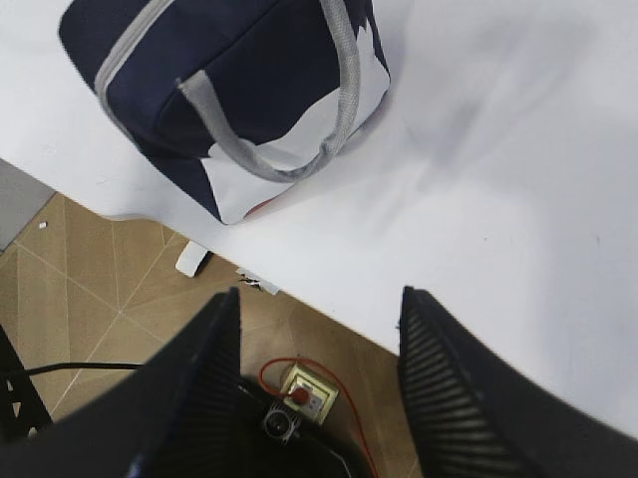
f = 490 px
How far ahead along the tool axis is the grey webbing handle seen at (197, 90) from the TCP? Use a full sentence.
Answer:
Along the tool axis, the grey webbing handle seen at (197, 90) sits beyond the tool tip by 236 millimeters.
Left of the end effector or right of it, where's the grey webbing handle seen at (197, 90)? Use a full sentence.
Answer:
To line up with the grey webbing handle seen at (197, 90), the gripper must shift left.
